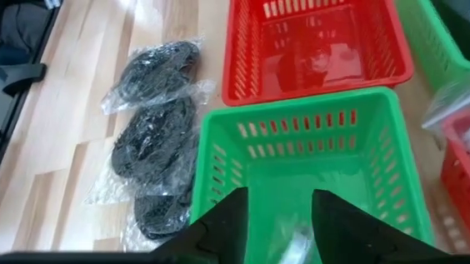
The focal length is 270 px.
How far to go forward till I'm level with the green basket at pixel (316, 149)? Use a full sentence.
The along-axis distance from the fingertips to the green basket at pixel (316, 149) works out to 8 cm.

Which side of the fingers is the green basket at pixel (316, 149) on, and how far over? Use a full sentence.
The side offset from the fingertips to the green basket at pixel (316, 149) works out to 3 cm right.

